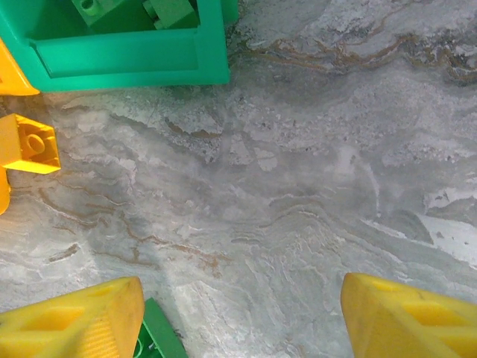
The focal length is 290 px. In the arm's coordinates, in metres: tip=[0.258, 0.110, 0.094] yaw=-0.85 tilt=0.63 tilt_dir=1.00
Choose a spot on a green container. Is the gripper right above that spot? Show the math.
Green container: at (58, 54)
Going straight down, the gripper lands at: (269, 260)
Offset right in the picture ~ -0.107 m
Offset up in the picture ~ 0.115 m
Picture right, in the arm's axes = (cos(yaw), sin(yaw)) = (cos(-0.85), sin(-0.85)) = (0.660, -0.751)
Picture up, in the arm's axes = (-sin(yaw), cos(yaw)) = (0.751, 0.660)
Move = offset right * picture right + offset up * picture up = -0.107 * (0.660, -0.751) + 0.115 * (0.751, 0.660) = (0.016, 0.156) m
Target = tip + move = (0.258, 0.110) + (0.016, 0.156) = (0.274, 0.266) m
Length of the move = sqrt(0.016**2 + 0.156**2) = 0.157 m
Lined up (within 0.02 m)? 0.157 >= 0.02, so no
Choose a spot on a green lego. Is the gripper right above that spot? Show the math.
Green lego: at (158, 341)
Going straight down, the gripper lands at: (269, 260)
Offset right in the picture ~ -0.060 m
Offset up in the picture ~ -0.041 m
Picture right, in the arm's axes = (cos(yaw), sin(yaw)) = (cos(-0.85), sin(-0.85)) = (0.660, -0.751)
Picture up, in the arm's axes = (-sin(yaw), cos(yaw)) = (0.751, 0.660)
Move = offset right * picture right + offset up * picture up = -0.060 * (0.660, -0.751) + (-0.041) * (0.751, 0.660) = (-0.070, 0.018) m
Target = tip + move = (0.258, 0.110) + (-0.070, 0.018) = (0.188, 0.128) m
Length of the move = sqrt((-0.070)**2 + 0.018**2) = 0.072 m
Lined up (within 0.02 m)? 0.072 >= 0.02, so no
